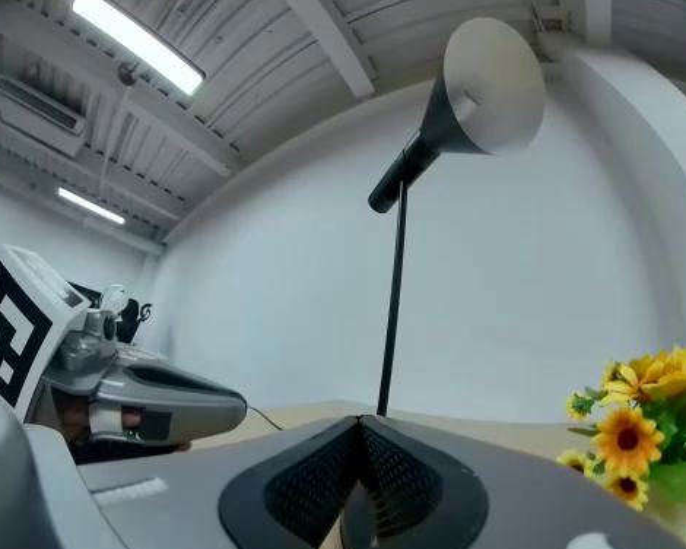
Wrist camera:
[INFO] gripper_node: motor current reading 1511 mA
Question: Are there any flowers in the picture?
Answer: Yes, on the right side.

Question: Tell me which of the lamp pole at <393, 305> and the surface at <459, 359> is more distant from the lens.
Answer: The surface at <459, 359>.

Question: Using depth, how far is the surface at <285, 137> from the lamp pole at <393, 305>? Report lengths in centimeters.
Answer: 249.1 cm.

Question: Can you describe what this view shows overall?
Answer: A wrist or hand-held gripper camera looks across a tabletop in a white room, with its dark, textured fingers at the bottom. A black lamp with a cone-shaped shade stands in the middle, and yellow and orange flowers are on the right. On the left is another grey device with a black-and-white marker, and lit ceiling lights hang above.

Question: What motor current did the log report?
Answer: 1511 mA

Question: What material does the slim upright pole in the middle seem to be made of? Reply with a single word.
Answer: Metal

